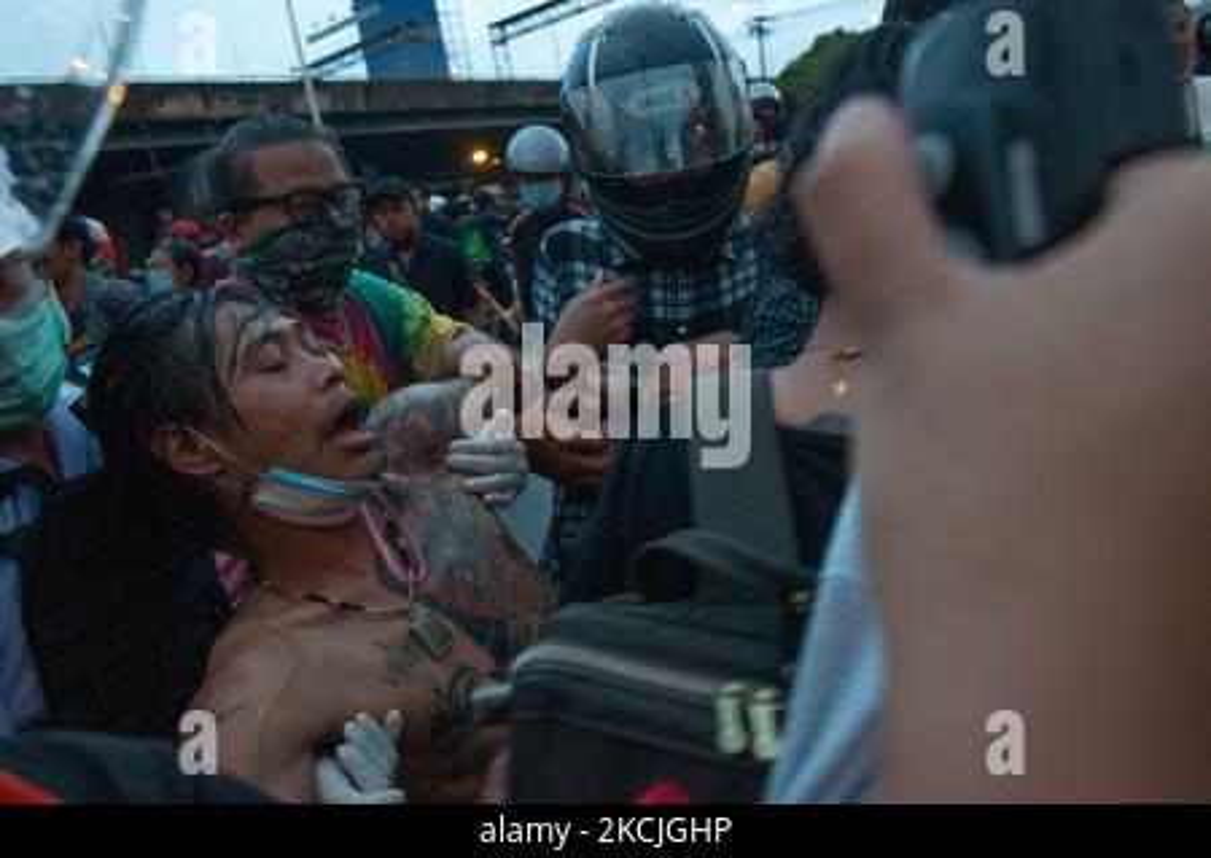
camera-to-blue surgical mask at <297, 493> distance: 1.44m
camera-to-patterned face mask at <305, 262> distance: 1.91m
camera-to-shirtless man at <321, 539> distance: 1.44m
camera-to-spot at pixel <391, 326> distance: 1.95m
